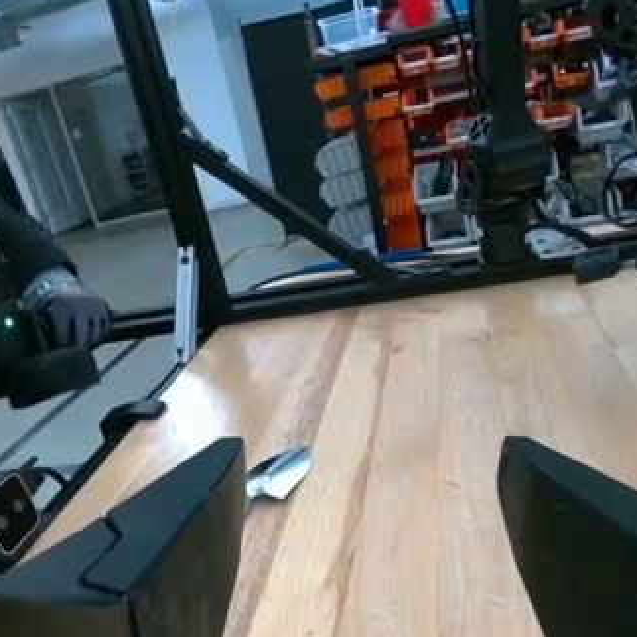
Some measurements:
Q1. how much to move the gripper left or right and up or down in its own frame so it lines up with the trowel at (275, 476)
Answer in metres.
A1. 0.034 m left / 0.185 m down

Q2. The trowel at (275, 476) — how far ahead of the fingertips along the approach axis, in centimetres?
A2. 29.5 cm

